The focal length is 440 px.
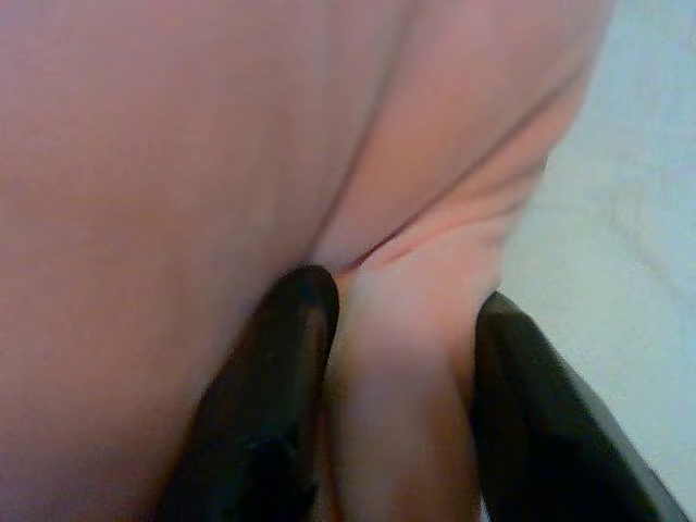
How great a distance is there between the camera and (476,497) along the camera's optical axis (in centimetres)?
7.2

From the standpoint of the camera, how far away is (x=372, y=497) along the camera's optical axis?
0.232ft

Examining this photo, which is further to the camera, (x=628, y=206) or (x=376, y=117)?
(x=628, y=206)

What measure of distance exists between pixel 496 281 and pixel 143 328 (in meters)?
0.070

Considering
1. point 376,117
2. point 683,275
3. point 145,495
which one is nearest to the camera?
point 145,495

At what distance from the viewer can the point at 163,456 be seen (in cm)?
6.0

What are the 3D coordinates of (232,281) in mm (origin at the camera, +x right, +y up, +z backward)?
(-21, -4, -79)

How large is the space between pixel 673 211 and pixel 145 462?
0.498ft

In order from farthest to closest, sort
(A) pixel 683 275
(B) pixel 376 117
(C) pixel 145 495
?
1. (A) pixel 683 275
2. (B) pixel 376 117
3. (C) pixel 145 495

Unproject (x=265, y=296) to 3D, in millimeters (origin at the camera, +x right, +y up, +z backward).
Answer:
(-16, -8, -85)

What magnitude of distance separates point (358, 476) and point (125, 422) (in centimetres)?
3.7

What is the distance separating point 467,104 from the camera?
96mm

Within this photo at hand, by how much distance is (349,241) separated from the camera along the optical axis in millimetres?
96

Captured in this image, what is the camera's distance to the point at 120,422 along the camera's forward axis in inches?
2.46

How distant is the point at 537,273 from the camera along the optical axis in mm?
116

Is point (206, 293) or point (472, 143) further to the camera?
point (472, 143)

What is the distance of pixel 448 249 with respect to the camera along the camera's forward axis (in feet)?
0.314

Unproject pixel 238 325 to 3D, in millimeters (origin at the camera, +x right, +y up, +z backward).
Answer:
(-19, -12, -78)

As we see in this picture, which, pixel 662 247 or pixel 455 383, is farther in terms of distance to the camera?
pixel 662 247

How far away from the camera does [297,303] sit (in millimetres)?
77

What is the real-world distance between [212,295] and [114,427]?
0.95 inches

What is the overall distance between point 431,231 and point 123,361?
0.065 meters
